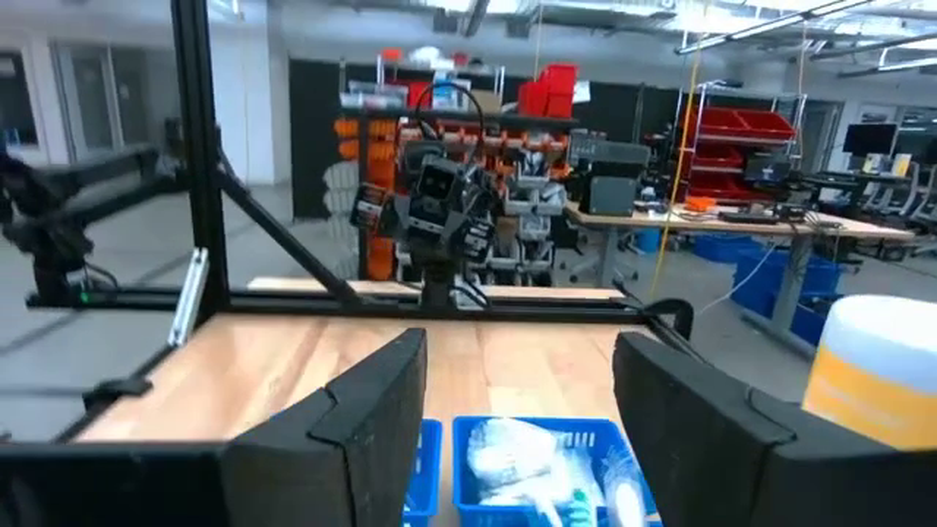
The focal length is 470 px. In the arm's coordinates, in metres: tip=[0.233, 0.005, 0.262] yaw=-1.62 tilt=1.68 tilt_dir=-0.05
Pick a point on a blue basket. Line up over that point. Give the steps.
Blue basket: pixel (590, 432)
Where the gripper would land: below the picture
Gap right in the picture: about 0.112 m
Gap up in the picture: about 0.283 m
Picture right, in the arm's axes = (cos(yaw), sin(yaw)) = (cos(-1.62), sin(-1.62)) = (-0.049, -0.999)
Picture up, in the arm's axes = (-sin(yaw), cos(yaw)) = (0.999, -0.049)
Move = gap right * picture right + gap up * picture up = 0.112 * (-0.049, -0.999) + 0.283 * (0.999, -0.049) = (0.277, -0.126) m
Goal = tip + move = (0.233, 0.005) + (0.277, -0.126) = (0.510, -0.121) m
Length of the move = sqrt(0.277^2 + (-0.126)^2) = 0.304 m
Lined up before moving (within 0.02 m)? 0.304 >= 0.02, so no
